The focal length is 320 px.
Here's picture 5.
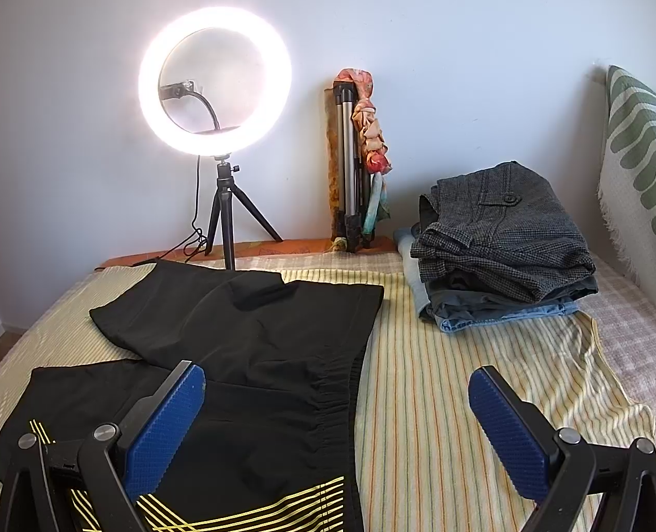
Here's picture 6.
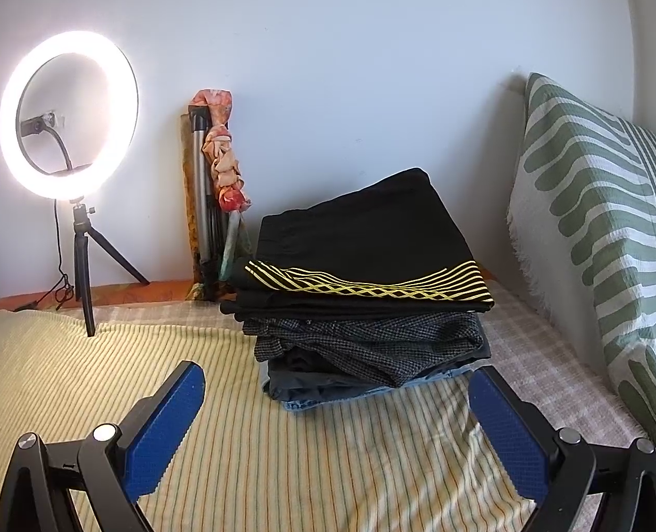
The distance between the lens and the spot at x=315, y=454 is 266 mm.
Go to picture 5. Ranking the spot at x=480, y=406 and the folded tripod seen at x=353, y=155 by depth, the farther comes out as the folded tripod seen at x=353, y=155.
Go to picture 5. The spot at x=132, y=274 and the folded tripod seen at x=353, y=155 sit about 491 mm from each other.
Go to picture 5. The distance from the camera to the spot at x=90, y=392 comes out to 271 mm.
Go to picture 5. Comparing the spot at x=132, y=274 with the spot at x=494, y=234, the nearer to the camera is the spot at x=494, y=234.
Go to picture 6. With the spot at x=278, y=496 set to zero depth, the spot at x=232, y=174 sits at 184 mm.
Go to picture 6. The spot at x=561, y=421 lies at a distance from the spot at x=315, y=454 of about 296 mm.
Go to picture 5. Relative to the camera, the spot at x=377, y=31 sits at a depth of 437 mm.
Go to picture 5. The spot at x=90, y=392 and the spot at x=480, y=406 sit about 388 mm from each other.
